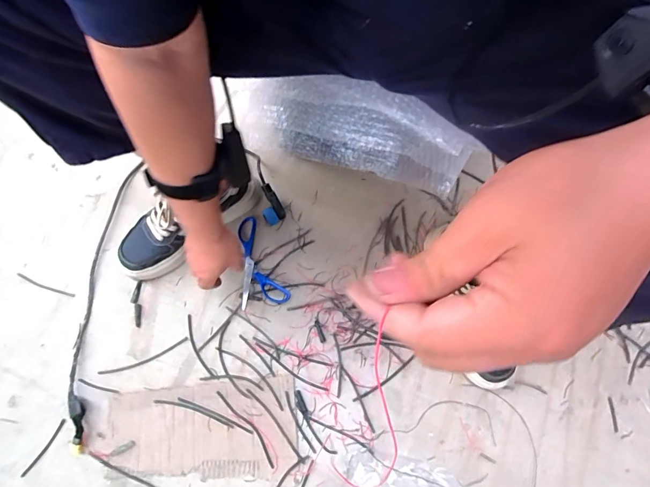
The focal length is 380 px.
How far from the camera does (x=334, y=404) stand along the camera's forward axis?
60.7 centimetres

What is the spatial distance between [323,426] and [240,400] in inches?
5.50

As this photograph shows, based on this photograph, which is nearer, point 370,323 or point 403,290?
point 403,290

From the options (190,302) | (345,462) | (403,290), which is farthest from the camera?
(190,302)

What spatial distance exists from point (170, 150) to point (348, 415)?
1.571 feet

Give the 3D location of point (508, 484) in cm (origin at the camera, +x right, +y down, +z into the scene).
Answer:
(27.8, 36.6, 57.1)

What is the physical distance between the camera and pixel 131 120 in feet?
1.023

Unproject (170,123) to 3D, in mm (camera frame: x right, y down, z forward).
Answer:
(-133, -103, 323)

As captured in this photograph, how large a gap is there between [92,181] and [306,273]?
45.4 centimetres

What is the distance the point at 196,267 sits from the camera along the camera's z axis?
521 mm

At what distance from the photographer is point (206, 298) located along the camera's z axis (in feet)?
2.146

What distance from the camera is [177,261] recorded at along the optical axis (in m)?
0.656

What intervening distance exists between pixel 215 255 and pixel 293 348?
0.231 meters

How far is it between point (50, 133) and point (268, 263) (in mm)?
365

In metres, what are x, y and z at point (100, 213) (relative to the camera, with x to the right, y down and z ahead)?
(-0.418, -0.055, 0.700)

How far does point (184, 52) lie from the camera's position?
0.971ft

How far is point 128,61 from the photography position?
0.899 ft

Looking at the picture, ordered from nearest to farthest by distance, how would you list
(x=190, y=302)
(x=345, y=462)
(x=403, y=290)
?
1. (x=403, y=290)
2. (x=345, y=462)
3. (x=190, y=302)

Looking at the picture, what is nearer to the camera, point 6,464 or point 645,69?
point 645,69

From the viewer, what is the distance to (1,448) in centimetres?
59.8

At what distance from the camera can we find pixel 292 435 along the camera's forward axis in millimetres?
592

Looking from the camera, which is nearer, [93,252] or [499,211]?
[499,211]

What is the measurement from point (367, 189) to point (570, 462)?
0.549 metres
